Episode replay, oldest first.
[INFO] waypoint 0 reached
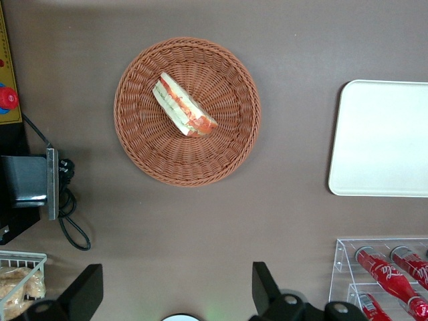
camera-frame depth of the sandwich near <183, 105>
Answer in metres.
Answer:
0.49
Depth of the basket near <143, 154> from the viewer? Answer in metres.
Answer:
0.56
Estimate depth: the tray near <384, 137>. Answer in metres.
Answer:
0.60
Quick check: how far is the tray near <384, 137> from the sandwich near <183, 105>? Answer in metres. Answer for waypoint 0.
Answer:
0.47
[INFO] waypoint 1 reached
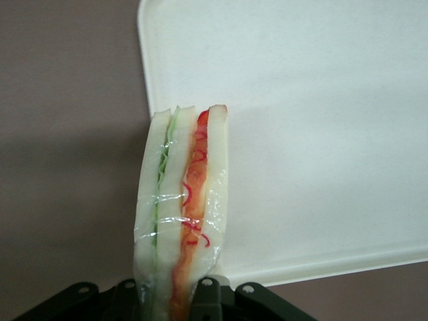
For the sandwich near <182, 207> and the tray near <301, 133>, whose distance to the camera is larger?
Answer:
tray
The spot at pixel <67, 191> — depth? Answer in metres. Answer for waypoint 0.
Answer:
0.60
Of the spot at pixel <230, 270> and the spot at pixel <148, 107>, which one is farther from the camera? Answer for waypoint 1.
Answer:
spot at pixel <230, 270>
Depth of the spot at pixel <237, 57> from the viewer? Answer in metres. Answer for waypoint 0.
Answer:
0.55
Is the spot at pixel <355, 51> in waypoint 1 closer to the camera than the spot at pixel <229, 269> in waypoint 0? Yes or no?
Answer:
yes
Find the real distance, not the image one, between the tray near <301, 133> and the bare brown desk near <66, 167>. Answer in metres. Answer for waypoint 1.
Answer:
0.20
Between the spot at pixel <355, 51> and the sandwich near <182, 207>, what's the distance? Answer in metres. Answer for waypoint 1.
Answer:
0.20
